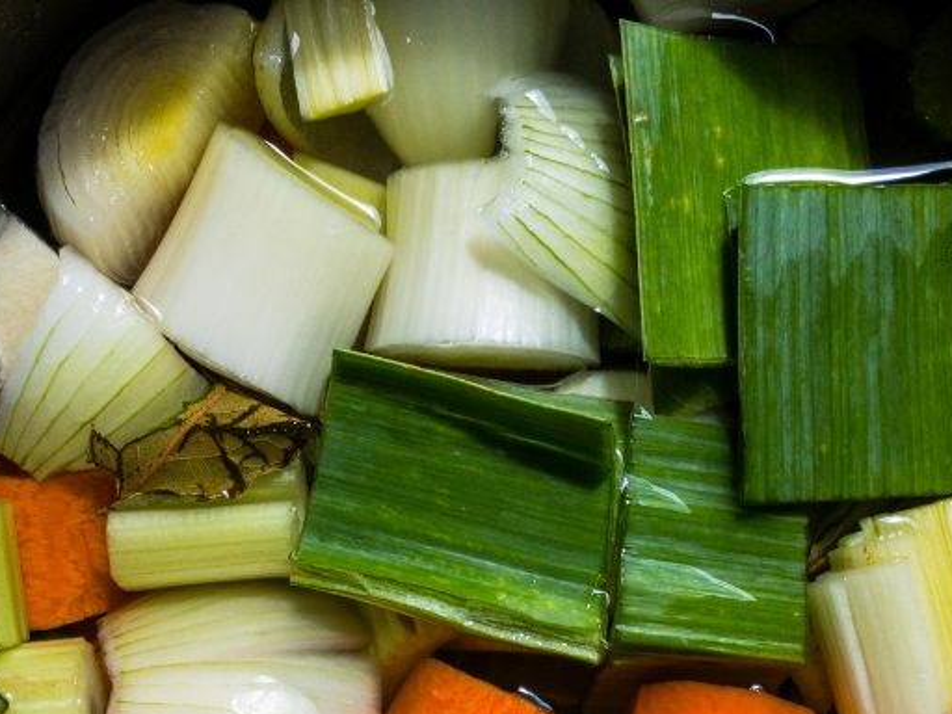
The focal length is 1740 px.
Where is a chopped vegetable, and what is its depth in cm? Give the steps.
Location: (707, 157)
Edges: (651, 361), (759, 45)
Apparent size = √((759 − 651)² + (361 − 45)²) = 334 px
Real size ≈ 5.2 cm
Depth = focal length × real size ÷ apparent size = 1740 × 5.2 ÷ 334 = 27.1 cm
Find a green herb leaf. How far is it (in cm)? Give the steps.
Location: (207, 449)
Edges: (95, 463), (317, 424)
Apparent size = √((317 − 95)² + (463 − 424)²) = 225 px
Real size ≈ 3.6 cm
Depth = focal length × real size ÷ apparent size = 1740 × 3.6 ÷ 225 = 27.8 cm
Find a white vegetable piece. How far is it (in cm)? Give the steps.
Location: (266, 272)
Edges: (225, 127), (300, 409)
Apparent size = √((300 − 225)² + (409 − 127)²) = 292 px
Real size ≈ 4.7 cm
Depth = focal length × real size ÷ apparent size = 1740 × 4.7 ÷ 292 = 28.0 cm
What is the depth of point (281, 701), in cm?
27.6
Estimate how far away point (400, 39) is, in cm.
28.0
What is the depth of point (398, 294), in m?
0.284
